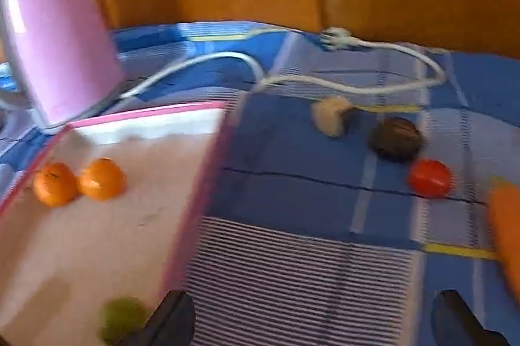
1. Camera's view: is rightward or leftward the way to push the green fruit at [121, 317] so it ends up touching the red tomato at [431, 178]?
rightward
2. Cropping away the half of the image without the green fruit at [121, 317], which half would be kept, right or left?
left
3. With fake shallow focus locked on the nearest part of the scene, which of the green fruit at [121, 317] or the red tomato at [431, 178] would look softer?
the red tomato
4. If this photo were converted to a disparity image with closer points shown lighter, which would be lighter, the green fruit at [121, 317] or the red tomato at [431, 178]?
the green fruit
